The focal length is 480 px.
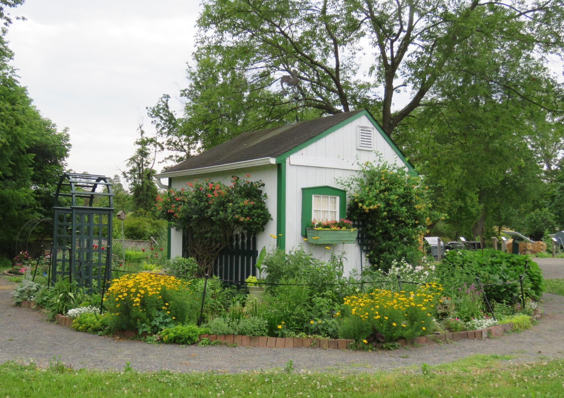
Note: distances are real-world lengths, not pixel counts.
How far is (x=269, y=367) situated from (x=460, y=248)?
48.3ft

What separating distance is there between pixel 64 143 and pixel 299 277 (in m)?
20.3

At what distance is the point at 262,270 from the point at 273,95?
42.6 feet

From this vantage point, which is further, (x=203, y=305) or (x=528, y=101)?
(x=528, y=101)

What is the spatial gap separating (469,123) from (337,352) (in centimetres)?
1267

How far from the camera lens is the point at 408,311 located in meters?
7.05

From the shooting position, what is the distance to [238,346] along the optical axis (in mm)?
6863

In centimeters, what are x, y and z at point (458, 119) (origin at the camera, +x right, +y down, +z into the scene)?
(622, -280, 1681)

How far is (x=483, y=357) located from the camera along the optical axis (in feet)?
21.0

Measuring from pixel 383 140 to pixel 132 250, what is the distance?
49.4 ft

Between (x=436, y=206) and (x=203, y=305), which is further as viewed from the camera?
(x=436, y=206)

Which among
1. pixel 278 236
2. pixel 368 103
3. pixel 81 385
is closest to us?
pixel 81 385

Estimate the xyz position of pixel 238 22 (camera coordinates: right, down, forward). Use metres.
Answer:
(-1.59, -6.52, 17.66)

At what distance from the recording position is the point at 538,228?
38.7 meters

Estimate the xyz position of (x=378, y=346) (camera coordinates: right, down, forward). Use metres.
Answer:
(1.39, 2.13, 6.92)

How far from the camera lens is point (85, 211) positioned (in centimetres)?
1030

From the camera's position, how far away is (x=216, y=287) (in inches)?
352

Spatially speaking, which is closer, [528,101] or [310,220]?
[310,220]

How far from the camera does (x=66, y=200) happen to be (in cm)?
2319

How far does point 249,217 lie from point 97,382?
5324mm

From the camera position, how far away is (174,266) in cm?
1060

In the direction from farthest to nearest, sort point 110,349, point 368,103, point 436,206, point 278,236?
1. point 436,206
2. point 368,103
3. point 278,236
4. point 110,349

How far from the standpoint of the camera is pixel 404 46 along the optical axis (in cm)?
1812
